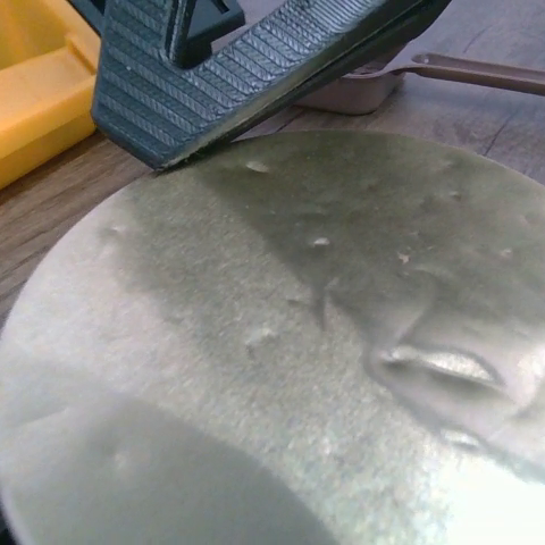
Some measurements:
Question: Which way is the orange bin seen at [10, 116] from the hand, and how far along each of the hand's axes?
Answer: 12.3 centimeters to the left, 5.6 centimeters up, 10.9 centimeters forward

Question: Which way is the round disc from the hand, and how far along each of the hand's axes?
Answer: 0.3 centimeters to the left, 4.4 centimeters up, 2.9 centimeters back

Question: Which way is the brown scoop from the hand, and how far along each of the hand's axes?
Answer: 1.8 centimeters to the right, 6.2 centimeters up, 18.3 centimeters forward

